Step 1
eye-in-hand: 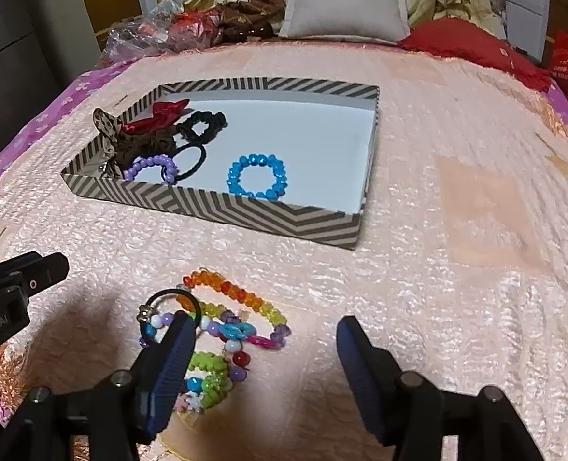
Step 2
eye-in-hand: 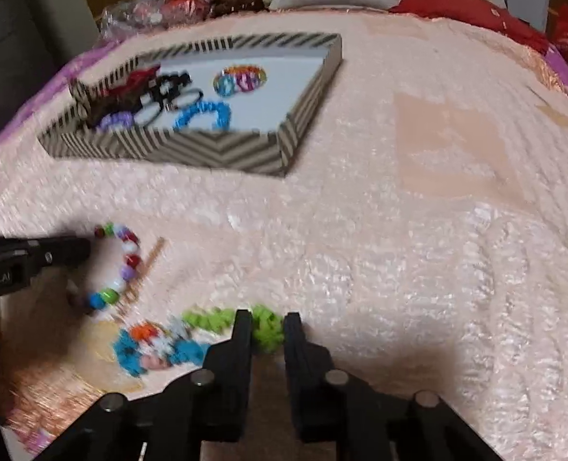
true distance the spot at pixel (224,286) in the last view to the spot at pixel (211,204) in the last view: 6cm
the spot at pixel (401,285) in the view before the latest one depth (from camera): 19cm
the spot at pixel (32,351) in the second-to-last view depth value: 16cm
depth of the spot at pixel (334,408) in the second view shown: 7cm
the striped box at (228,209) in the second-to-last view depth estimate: 22cm
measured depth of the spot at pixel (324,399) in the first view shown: 14cm
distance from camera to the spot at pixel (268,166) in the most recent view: 19cm
